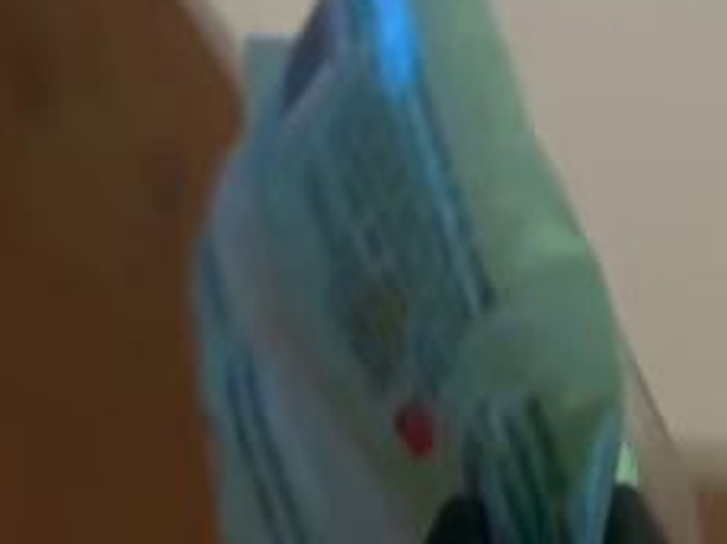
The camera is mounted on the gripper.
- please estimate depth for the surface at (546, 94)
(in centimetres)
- 47 cm from the camera.
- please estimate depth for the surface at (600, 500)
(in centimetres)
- 8 cm from the camera.
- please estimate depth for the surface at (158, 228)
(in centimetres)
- 51 cm from the camera.
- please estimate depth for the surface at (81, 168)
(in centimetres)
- 46 cm from the camera.
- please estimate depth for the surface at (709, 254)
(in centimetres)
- 53 cm from the camera.
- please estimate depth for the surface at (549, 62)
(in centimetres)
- 45 cm from the camera.
